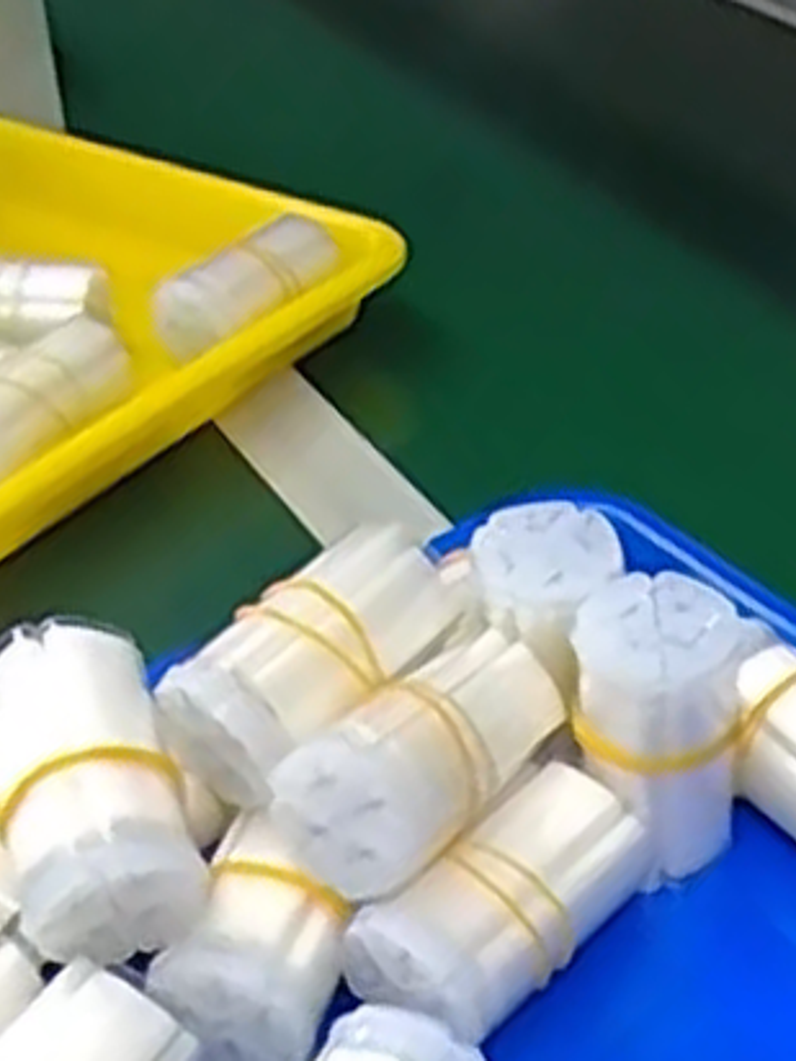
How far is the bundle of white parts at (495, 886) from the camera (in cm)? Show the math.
Opposite edges: (367, 1003), (605, 788)
Physical size ~ 7.2 cm
Size in the image = sqrt((605 - 367)**2 + (1003 - 788)**2) = 321 px
Focal length ~ 1720 px
Distance = focal length * physical size / size in the image = 1720 * 7.2 / 321 = 38.6 cm
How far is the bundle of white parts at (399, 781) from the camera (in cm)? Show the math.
Opposite edges: (299, 863), (549, 673)
Physical size ~ 7.0 cm
Size in the image = sqrt((549 - 299)**2 + (863 - 673)**2) = 314 px
Distance = focal length * physical size / size in the image = 1720 * 7.0 / 314 = 38.3 cm
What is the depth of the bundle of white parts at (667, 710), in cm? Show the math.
Opposite edges: (698, 580), (647, 888)
Physical size ~ 7.4 cm
Size in the image = sqrt((698 - 647)**2 + (888 - 580)**2) = 312 px
Distance = focal length * physical size / size in the image = 1720 * 7.4 / 312 = 40.8 cm
